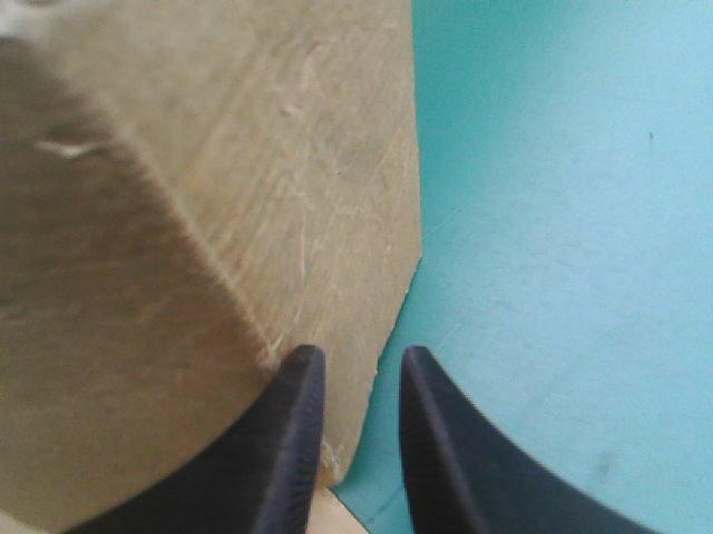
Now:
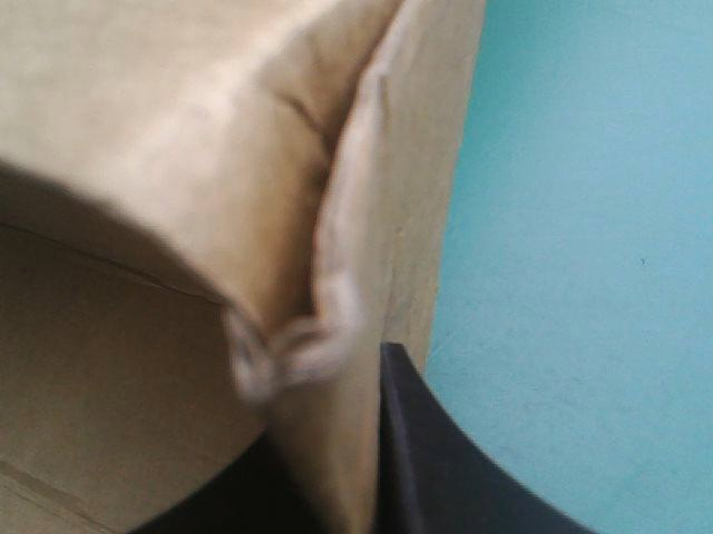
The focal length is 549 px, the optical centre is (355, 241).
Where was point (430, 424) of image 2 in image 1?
on the gripper
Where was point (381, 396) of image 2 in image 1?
on the gripper
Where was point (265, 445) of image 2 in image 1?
on the gripper
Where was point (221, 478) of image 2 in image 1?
on the gripper
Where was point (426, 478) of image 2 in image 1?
on the gripper
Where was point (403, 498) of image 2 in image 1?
on the gripper
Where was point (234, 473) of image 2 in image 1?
on the gripper
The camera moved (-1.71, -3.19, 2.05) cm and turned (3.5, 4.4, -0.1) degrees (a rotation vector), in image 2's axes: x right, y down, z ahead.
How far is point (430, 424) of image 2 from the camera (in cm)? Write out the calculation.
Match in image 1: it moves with the camera, so can't triangulate
Depth: about 8.7 cm
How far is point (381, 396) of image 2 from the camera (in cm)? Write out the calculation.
Match in image 1: it moves with the camera, so can't triangulate
Depth: about 9.7 cm
